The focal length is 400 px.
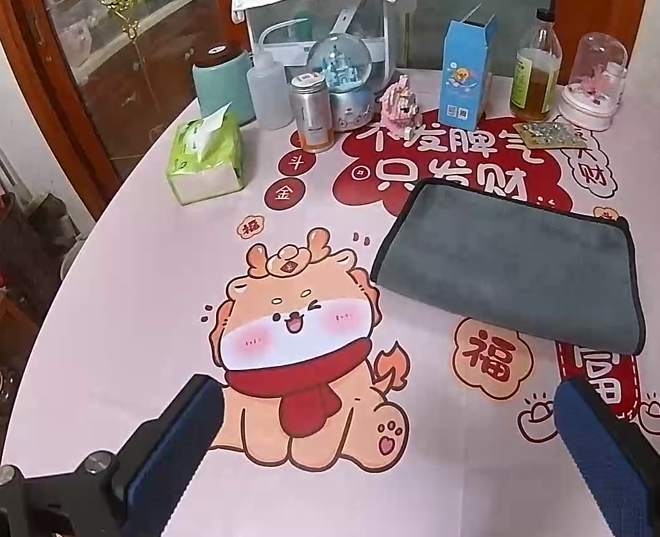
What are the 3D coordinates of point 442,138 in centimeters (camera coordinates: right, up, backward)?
(16.9, 20.0, -56.4)

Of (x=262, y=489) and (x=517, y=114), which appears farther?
(x=517, y=114)

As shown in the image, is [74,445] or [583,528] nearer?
[583,528]

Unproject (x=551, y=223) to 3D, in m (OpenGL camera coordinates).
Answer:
(0.267, 0.056, -0.425)

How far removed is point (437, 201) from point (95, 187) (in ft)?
4.220

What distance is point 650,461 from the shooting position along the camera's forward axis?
0.057 m

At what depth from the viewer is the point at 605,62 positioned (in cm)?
47.4

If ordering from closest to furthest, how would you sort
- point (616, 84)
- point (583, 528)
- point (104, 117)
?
point (583, 528) < point (616, 84) < point (104, 117)

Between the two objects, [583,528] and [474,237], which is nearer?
[583,528]

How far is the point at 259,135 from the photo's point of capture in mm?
625

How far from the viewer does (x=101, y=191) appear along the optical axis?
1.277 metres

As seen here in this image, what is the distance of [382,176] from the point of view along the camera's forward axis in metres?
0.521

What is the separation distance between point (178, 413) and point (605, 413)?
0.111 metres

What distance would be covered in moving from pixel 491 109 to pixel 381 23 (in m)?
0.242

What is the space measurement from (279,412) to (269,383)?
0.030m

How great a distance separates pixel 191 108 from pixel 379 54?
38.6 centimetres

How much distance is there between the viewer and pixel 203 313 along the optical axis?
42.4 cm

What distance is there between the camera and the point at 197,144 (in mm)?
499

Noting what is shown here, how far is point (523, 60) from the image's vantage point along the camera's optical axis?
19.86 inches

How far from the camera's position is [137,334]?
419 mm

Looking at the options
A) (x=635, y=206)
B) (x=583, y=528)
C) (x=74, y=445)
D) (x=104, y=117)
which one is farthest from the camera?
(x=104, y=117)

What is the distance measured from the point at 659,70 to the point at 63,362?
1187mm

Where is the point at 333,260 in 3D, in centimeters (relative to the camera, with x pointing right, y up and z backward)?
(0.4, 0.9, -44.5)
